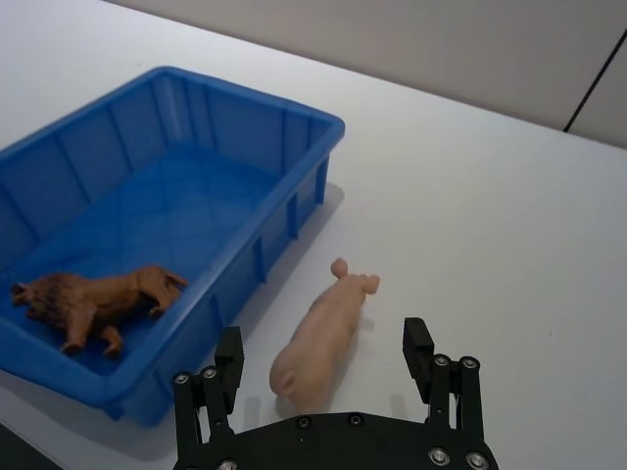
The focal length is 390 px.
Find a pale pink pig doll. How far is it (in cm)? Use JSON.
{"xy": [318, 338], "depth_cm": 19.2}
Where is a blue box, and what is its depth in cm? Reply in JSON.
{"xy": [245, 90], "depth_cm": 31.4}
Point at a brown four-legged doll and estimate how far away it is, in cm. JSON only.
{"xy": [92, 300], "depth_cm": 21.4}
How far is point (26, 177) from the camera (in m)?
0.252
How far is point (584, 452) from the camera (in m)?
0.211
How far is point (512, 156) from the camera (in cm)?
40.1
